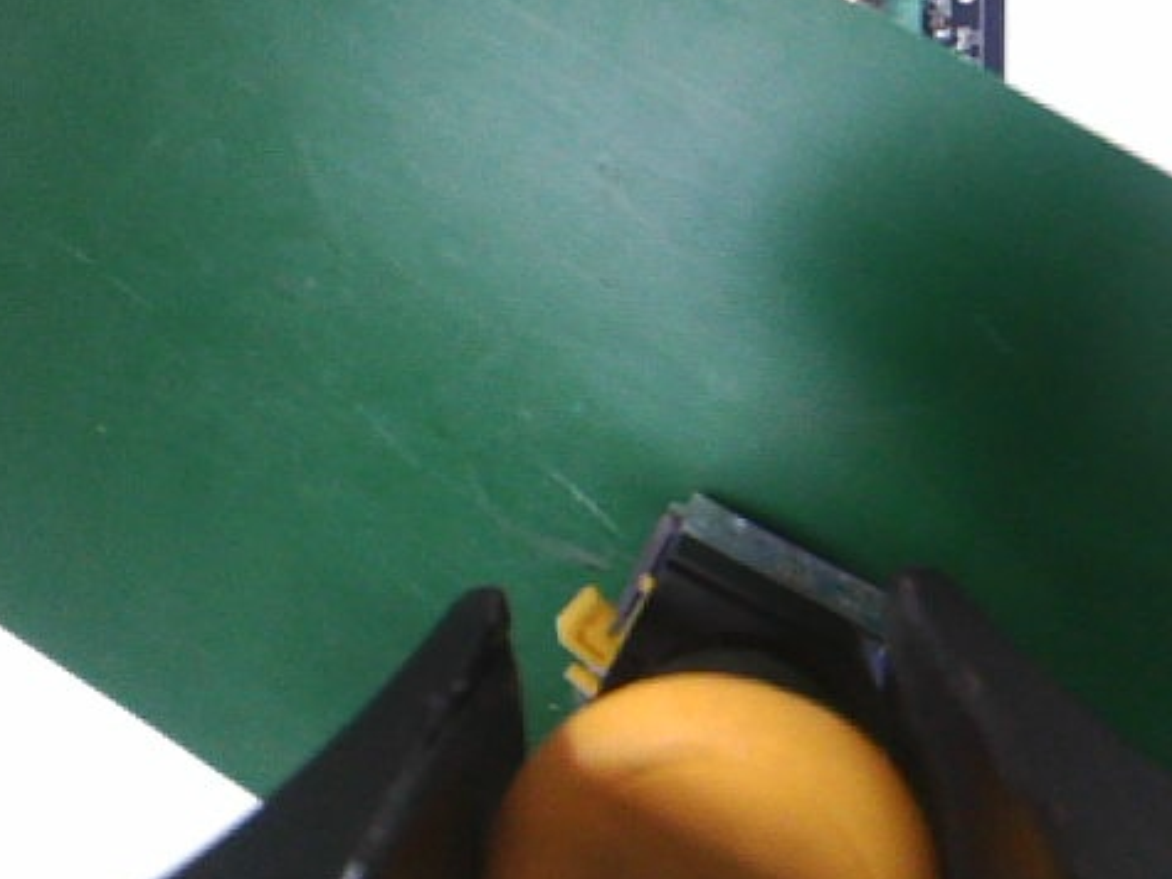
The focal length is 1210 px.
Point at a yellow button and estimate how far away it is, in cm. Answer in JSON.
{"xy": [706, 820], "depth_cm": 8.7}
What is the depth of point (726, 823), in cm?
8.7
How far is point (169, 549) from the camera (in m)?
0.19
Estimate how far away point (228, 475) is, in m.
0.19
